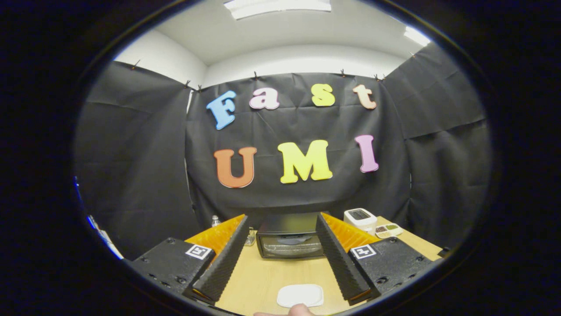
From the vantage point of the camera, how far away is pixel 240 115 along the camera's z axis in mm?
1009

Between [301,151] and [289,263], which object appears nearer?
[289,263]

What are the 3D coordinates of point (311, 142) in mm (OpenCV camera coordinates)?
(189, -168, 969)

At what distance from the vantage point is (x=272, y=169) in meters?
0.937

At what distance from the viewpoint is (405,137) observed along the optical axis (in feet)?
2.852

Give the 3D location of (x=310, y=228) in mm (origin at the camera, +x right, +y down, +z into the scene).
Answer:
(102, 290, 502)

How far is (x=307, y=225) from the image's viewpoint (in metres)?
0.534

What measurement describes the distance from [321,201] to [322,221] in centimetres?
81.8

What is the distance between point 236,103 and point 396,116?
1.403 m

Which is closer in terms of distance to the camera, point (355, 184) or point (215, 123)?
point (355, 184)

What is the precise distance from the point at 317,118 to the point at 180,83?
50.38 inches

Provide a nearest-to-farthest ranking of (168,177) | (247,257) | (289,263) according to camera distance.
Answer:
1. (289,263)
2. (247,257)
3. (168,177)

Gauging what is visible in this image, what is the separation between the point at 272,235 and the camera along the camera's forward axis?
0.473 metres

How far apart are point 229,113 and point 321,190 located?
3.104 ft

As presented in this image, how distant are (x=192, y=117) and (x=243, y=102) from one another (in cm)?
45.2

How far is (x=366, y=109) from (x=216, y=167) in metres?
1.298

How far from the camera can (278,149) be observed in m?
0.965

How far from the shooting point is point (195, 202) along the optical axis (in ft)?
3.023

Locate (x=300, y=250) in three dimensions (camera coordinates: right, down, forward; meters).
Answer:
(0.067, 0.404, 0.483)

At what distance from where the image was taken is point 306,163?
37.01 inches

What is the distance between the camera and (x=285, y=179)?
92.4cm

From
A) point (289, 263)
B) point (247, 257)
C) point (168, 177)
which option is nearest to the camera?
point (289, 263)

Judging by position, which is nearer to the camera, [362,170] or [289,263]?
[289,263]
